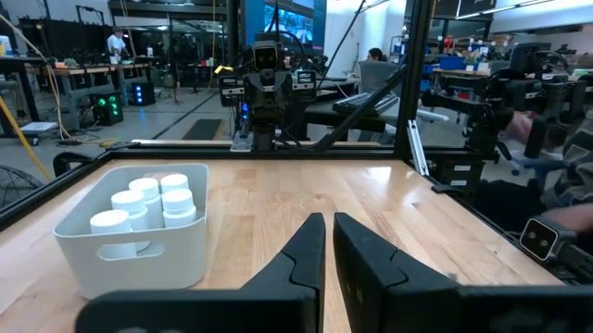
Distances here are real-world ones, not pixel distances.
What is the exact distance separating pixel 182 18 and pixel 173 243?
4541 mm

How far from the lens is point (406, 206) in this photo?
0.536 m

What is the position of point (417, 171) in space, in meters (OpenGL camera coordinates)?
(0.279, -0.004, -0.706)

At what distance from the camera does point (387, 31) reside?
354.3 cm

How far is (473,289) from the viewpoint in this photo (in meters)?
0.035

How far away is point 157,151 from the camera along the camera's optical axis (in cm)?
75.1

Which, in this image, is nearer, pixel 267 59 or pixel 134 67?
pixel 267 59

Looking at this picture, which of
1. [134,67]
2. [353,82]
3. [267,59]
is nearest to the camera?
[267,59]

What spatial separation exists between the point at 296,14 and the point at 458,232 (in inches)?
47.56

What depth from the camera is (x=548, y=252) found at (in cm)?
37.3

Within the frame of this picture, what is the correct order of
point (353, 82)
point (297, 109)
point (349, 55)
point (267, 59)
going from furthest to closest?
point (349, 55), point (353, 82), point (297, 109), point (267, 59)

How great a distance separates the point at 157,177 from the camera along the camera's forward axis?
1.512ft

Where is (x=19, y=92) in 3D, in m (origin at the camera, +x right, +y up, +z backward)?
(-3.032, 0.836, -3.227)

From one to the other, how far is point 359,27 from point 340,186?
343.0 centimetres

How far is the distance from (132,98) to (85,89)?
2.493ft

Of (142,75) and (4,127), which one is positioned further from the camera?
(142,75)

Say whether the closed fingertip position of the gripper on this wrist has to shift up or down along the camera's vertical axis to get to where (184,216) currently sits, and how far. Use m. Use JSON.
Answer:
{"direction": "down", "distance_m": 0.040}

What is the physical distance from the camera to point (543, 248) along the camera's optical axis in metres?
0.379

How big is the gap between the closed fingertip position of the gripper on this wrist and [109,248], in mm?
281

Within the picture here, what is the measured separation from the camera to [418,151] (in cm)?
72.3

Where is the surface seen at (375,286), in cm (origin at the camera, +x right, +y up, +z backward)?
(1.6, -2.5, -6.4)

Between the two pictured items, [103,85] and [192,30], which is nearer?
[103,85]

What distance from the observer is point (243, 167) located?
2.265 ft

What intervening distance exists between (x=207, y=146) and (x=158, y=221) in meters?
0.412

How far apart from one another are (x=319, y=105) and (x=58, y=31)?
362.7 cm

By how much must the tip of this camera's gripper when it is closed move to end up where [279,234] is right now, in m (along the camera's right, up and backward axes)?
(-0.039, -0.075, -0.327)

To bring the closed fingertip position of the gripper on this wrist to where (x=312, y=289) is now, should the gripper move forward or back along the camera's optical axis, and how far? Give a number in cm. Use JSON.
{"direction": "back", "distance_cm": 5.2}
